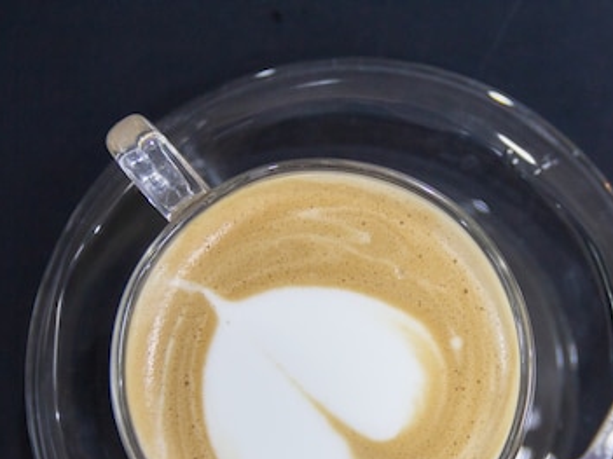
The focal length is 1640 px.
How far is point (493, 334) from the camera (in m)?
0.348
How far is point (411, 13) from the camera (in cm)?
36.9
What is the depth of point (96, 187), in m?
0.356
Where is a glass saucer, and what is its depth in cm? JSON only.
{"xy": [571, 379], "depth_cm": 36.0}
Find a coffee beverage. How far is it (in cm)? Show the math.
Pixel: (320, 367)
Opposite edges: (117, 405), (523, 325)
Apparent size = sqrt((523 - 117)**2 + (405 - 325)**2) = 414 px
True size ~ 8.7 cm
Depth = focal length * true size / apparent size = 1640 * 8.7 / 414 = 34.5 cm
